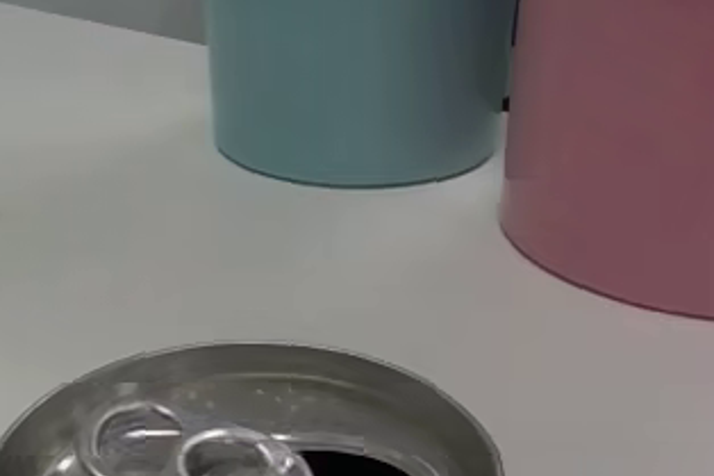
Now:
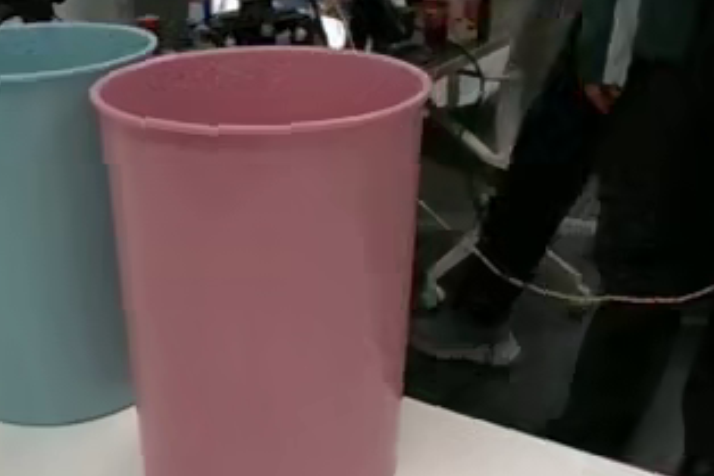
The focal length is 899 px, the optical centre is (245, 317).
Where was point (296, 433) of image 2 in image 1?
out of view
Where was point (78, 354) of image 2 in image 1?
[410, 83]
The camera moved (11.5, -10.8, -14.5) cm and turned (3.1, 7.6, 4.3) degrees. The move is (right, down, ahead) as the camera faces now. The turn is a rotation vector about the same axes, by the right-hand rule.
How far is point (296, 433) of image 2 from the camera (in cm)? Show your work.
Same point in image 1: out of view, so can't triangulate
Depth by eye ≈ 44.0 cm
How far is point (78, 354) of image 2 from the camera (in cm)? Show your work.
Same point in image 1: (410, 83)
Lens distortion: small
Without the rotation = (410, 83) rotated by (-3.1, -7.6, -4.3) degrees = (272, 130)
Shift in y = 130 - 354 = -224 px
Pixels from centre = 130 - 317 = -187 px
Depth = (focal length × move down - pixels from centre × move ahead) / shift = (899 × (-10.8) - (-187) × (-14.5)) / (-224) = (-9709.2 - 2711.5) / (-224) = -12420.7 / (-224) = 55.4 cm
